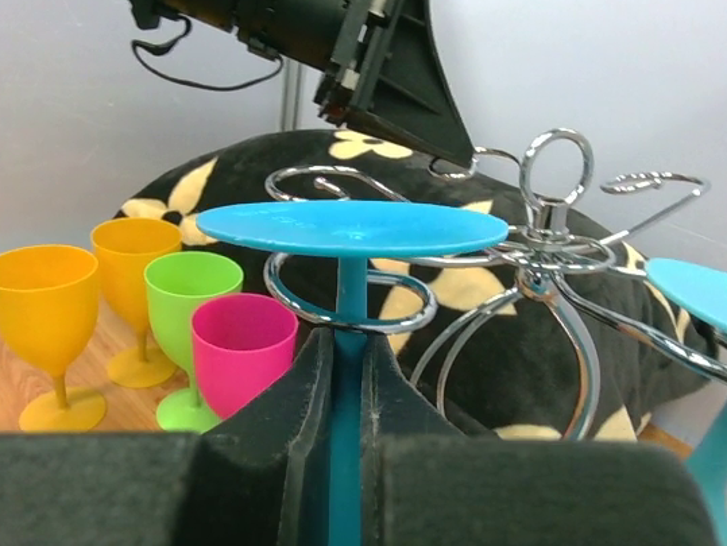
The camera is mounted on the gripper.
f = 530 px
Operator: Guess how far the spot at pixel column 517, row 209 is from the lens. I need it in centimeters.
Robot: 49.8 centimeters.
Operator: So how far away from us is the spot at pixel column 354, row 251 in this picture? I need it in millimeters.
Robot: 98 millimeters.
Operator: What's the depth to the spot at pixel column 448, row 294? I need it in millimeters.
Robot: 439 millimeters.
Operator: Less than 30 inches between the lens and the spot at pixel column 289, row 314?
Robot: Yes.
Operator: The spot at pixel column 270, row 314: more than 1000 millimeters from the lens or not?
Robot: No.
